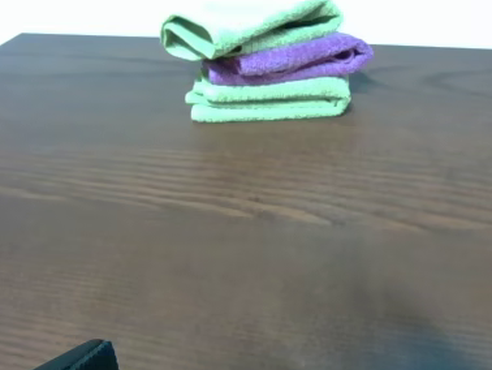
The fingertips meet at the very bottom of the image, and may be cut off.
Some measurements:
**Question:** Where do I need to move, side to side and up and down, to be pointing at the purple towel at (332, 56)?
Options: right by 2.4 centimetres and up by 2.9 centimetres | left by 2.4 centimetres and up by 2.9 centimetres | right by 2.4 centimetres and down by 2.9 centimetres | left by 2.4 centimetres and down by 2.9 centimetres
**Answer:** right by 2.4 centimetres and up by 2.9 centimetres

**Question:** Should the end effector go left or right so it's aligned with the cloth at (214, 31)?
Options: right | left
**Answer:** left

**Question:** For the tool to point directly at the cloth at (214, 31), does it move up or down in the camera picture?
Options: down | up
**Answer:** up

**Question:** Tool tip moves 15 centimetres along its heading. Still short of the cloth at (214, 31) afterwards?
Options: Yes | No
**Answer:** Yes

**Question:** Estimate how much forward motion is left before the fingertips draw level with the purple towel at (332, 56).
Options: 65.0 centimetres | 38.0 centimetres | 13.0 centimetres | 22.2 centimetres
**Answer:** 38.0 centimetres

